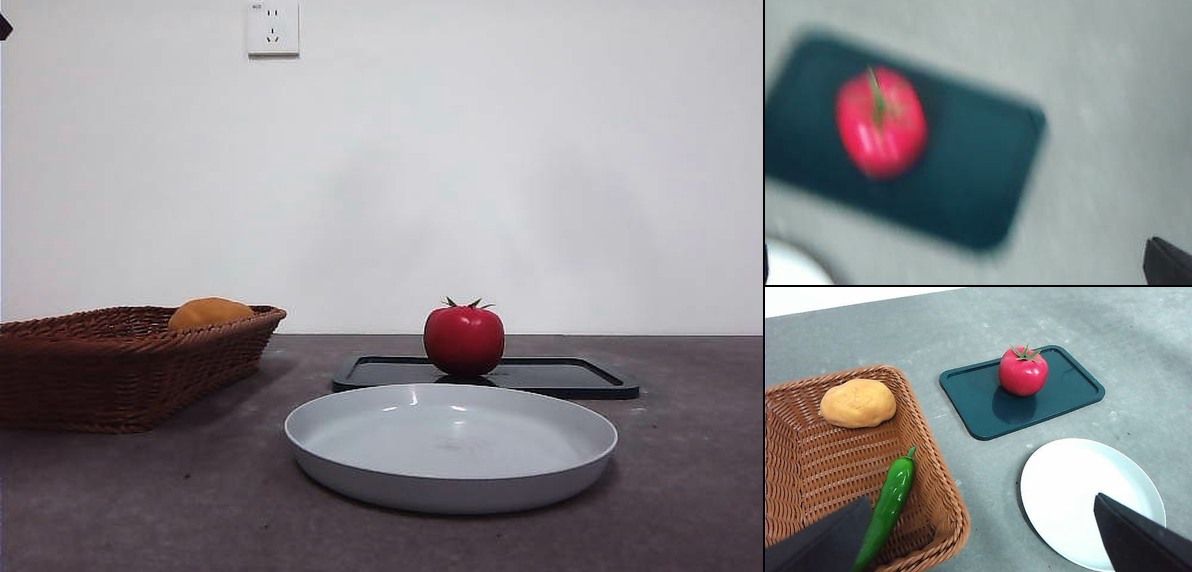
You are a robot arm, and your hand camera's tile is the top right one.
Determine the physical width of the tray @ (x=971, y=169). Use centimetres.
15
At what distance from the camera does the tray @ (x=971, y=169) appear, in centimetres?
48
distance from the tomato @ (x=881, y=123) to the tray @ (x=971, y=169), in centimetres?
11
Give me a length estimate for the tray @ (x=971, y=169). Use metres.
0.26
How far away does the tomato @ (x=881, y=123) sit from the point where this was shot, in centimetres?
42
